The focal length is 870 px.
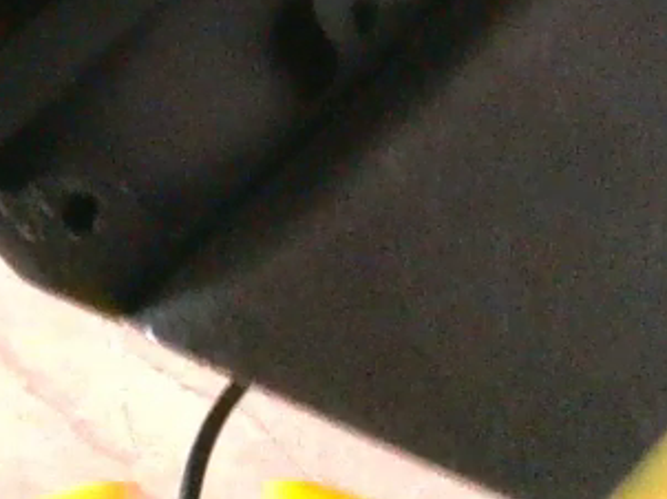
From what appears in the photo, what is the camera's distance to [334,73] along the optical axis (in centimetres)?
6.5

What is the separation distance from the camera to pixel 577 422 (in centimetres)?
6.8

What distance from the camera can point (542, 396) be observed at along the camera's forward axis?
6.6 centimetres

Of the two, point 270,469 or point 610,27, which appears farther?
point 270,469

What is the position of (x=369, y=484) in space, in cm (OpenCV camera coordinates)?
(0.8, 5.9, 22.4)

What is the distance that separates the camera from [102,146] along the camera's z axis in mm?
59

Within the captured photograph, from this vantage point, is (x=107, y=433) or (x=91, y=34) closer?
(x=91, y=34)

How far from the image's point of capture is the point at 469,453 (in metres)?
0.064

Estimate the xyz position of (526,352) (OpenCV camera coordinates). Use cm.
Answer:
(1.3, 0.7, 6.5)

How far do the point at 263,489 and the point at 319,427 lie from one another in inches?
0.88

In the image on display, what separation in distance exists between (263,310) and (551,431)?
0.024m

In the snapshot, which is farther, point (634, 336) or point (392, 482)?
point (392, 482)

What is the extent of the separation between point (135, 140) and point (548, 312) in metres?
0.032

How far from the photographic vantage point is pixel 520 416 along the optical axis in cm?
6.5

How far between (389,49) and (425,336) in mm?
21

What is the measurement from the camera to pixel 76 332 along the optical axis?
9.35 inches

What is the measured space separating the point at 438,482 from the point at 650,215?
17.0cm

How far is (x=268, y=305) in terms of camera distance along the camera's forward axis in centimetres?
5.7

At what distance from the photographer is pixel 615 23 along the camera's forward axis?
0.065 metres

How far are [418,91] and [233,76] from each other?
0.043 ft

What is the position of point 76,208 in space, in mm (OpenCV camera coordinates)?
(-18, -3, 59)
